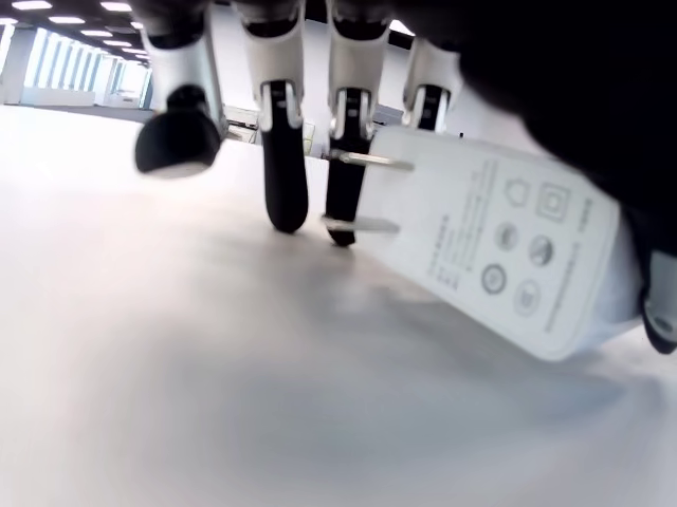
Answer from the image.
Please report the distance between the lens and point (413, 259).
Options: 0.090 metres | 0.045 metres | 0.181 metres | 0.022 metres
0.090 metres
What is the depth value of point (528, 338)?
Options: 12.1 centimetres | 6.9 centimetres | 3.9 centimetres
6.9 centimetres
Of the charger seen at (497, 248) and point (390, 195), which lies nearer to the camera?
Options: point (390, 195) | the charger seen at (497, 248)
the charger seen at (497, 248)
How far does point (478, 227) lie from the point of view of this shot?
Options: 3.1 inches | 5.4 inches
3.1 inches
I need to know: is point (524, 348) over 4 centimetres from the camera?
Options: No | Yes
Yes
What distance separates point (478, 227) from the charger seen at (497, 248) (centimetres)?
0.6 centimetres
